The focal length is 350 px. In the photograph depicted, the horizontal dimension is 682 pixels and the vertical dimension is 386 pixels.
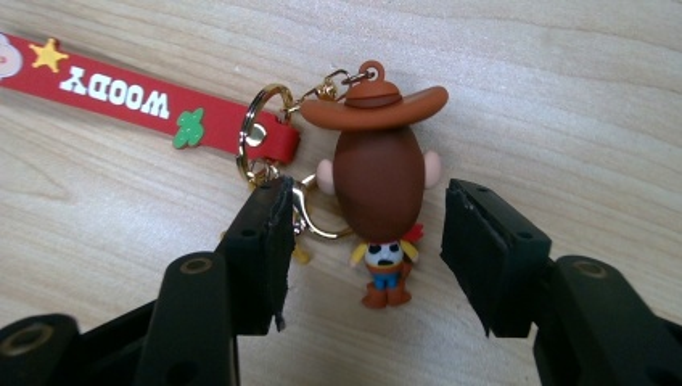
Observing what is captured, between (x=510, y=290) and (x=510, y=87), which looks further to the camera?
(x=510, y=87)

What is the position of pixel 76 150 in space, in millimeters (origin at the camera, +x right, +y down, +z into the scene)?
(-93, -15, 122)

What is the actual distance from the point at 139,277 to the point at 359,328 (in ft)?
0.263

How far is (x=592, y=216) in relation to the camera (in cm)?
11.9

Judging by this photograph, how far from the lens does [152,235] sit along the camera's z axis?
123mm

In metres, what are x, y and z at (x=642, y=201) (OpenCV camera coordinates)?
(0.103, 0.003, 0.118)

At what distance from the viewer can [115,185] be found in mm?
122

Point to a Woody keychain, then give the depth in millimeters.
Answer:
(378, 180), 86 millimeters

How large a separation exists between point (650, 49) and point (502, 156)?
0.060 m

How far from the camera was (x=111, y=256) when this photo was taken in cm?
12.3

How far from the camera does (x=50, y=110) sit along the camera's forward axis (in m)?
0.122

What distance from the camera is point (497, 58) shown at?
11.7 centimetres

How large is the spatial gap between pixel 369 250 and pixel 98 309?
0.336 ft

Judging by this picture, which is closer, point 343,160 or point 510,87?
point 343,160

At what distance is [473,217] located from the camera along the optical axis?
83 millimetres

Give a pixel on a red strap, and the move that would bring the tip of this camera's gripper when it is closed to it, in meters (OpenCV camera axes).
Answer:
(121, 90), offset (-0.080, -0.042, 0.000)

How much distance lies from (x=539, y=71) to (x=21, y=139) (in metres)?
0.181

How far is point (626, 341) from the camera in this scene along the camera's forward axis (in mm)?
51
